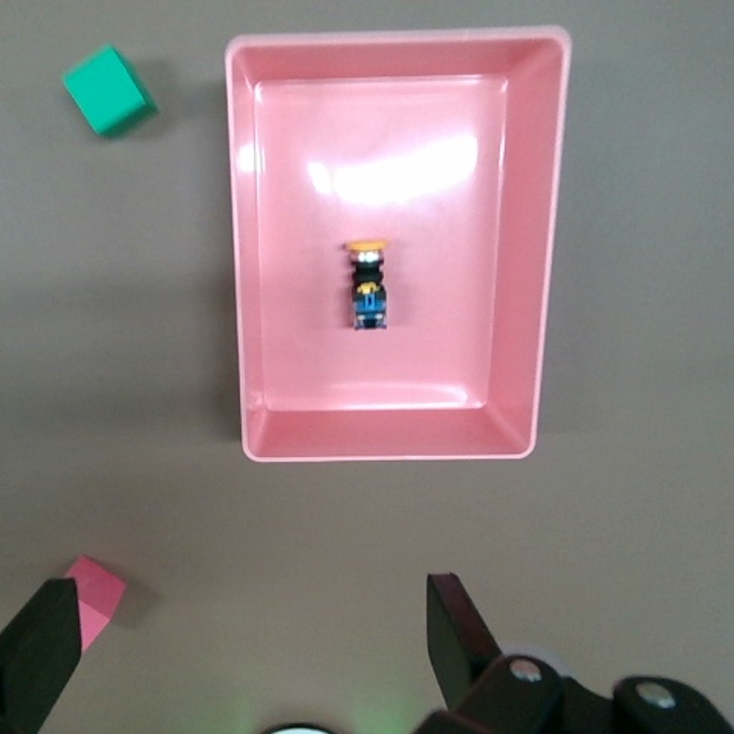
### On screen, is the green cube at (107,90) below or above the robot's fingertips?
above

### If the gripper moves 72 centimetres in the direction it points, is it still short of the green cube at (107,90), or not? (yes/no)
no

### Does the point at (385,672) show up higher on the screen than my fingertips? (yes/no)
no

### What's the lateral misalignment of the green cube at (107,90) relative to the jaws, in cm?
left: 13.3 centimetres

